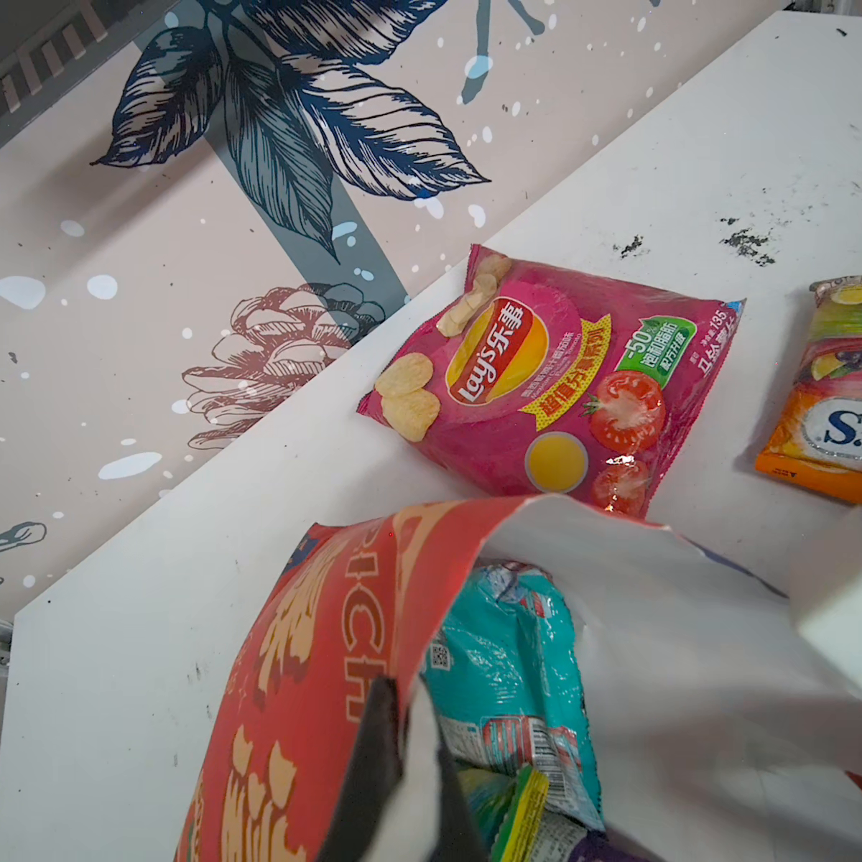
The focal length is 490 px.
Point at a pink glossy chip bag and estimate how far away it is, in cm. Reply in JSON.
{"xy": [573, 375], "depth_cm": 34.0}
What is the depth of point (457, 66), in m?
0.47
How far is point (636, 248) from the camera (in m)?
0.46
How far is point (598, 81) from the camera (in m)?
0.53
